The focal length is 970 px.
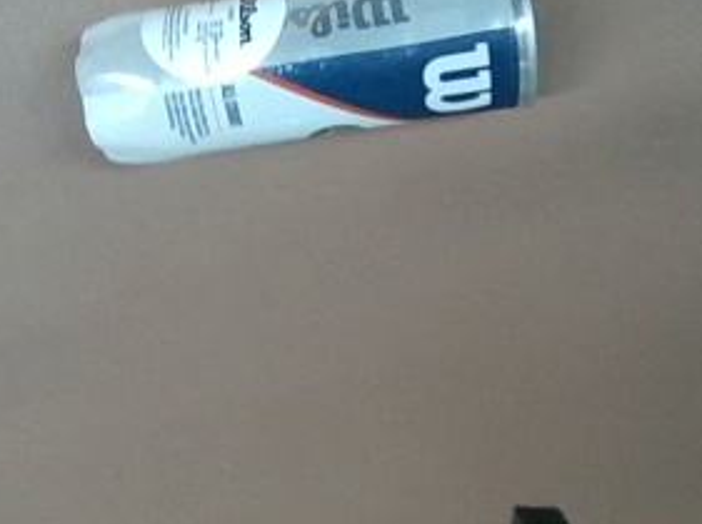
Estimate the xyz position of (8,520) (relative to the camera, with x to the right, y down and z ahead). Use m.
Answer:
(-0.208, 0.157, 0.585)

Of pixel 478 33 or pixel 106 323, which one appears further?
pixel 106 323

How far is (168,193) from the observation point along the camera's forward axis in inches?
20.84

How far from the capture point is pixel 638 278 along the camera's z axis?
542mm

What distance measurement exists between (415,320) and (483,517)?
128mm

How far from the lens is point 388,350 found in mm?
555

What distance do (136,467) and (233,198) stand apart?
17.5 cm

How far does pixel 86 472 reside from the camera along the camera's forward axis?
1.891 feet

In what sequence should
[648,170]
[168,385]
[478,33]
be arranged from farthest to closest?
1. [168,385]
2. [648,170]
3. [478,33]

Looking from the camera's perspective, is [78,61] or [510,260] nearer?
[78,61]

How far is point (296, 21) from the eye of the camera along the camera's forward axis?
1.442ft

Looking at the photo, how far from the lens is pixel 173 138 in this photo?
1.498ft

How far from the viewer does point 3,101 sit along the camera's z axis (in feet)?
1.686

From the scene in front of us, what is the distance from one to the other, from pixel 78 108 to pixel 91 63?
0.077 meters

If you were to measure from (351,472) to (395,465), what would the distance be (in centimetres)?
2.7

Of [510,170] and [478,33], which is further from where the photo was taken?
[510,170]

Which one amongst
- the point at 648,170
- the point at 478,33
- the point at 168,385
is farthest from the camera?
the point at 168,385

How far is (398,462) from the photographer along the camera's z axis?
1.883ft

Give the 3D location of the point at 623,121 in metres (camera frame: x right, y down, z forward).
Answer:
(0.143, -0.075, 0.518)

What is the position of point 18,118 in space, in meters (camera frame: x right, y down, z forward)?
(-0.183, -0.079, 0.517)

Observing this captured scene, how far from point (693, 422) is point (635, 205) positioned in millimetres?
132

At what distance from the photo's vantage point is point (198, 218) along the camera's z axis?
1.749 feet

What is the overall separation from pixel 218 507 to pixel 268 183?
0.200 m
